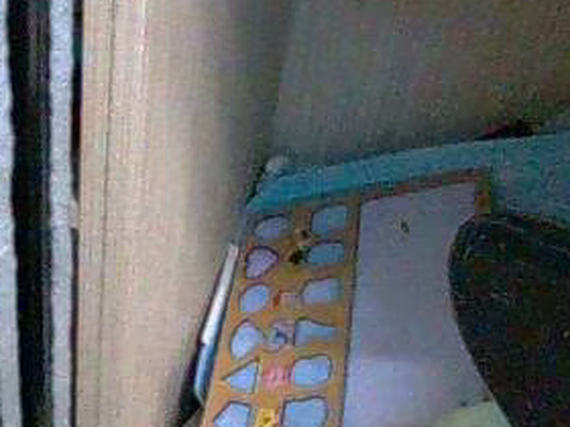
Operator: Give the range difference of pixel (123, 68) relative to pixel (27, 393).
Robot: The range offset of pixel (123, 68) beyond pixel (27, 393) is 51 millimeters.
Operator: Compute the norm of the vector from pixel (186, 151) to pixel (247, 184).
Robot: The actual distance between pixel (186, 151) and pixel (247, 184) is close to 223 millimeters.
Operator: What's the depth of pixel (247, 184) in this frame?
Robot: Pixel (247, 184) sits 708 millimeters from the camera.
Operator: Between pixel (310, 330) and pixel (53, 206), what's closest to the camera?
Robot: Between pixel (53, 206) and pixel (310, 330), the nearer to the camera turns out to be pixel (53, 206).
